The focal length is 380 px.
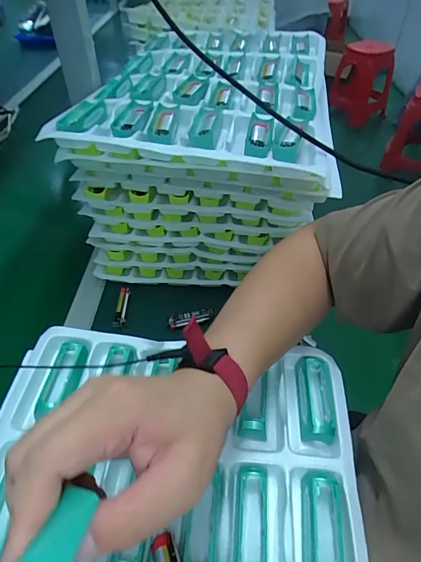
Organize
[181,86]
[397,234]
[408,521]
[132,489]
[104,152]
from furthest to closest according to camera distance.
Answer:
1. [181,86]
2. [104,152]
3. [397,234]
4. [408,521]
5. [132,489]

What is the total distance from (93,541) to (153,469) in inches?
1.49

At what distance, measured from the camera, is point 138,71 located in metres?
0.570

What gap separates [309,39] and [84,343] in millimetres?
648

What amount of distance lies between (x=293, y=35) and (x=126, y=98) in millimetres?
380

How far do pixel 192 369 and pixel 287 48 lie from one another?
658 millimetres

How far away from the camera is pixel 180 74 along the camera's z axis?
573mm

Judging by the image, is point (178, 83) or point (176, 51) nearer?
point (178, 83)

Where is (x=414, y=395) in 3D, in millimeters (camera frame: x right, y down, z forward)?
(146, 82, 272)

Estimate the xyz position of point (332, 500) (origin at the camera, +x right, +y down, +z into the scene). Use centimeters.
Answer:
(9.9, 17.7, 30.7)

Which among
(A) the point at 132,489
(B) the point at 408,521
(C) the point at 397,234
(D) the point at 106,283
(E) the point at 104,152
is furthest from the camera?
(D) the point at 106,283

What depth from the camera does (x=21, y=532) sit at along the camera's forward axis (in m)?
0.159

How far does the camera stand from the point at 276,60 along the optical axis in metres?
0.614

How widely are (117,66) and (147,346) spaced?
1602mm

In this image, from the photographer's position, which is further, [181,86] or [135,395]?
[181,86]

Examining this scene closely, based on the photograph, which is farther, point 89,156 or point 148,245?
point 148,245

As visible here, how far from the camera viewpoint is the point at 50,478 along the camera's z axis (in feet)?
0.539

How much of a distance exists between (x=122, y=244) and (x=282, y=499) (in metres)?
0.390

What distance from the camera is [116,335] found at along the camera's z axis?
0.413m

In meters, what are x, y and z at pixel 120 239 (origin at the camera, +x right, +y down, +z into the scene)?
(-0.131, -0.061, 0.550)

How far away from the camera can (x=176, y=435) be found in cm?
19.6

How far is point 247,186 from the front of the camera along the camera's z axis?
44.6 centimetres

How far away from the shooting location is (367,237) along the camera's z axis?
0.324 meters
